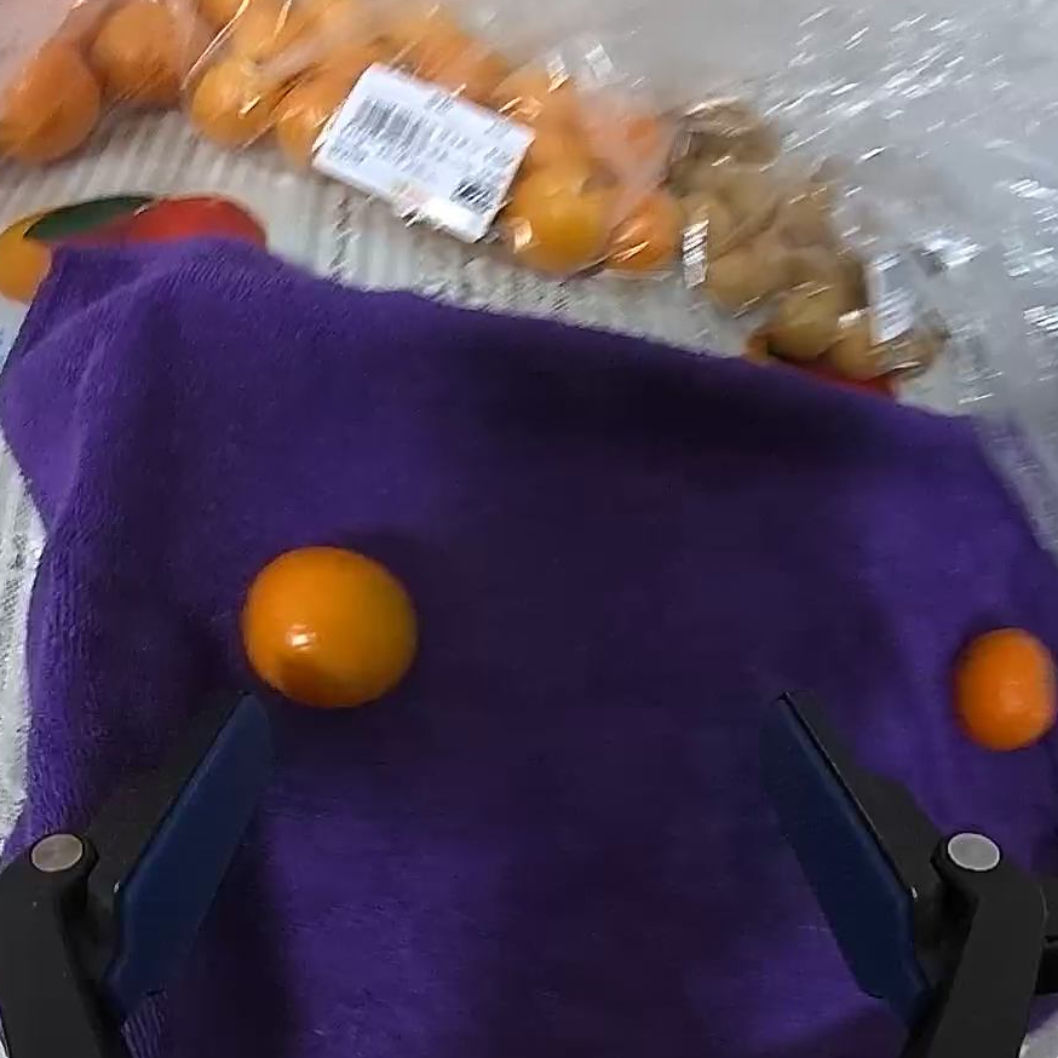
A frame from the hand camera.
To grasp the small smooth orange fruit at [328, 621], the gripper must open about three centimetres.
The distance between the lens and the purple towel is fourteen centimetres.
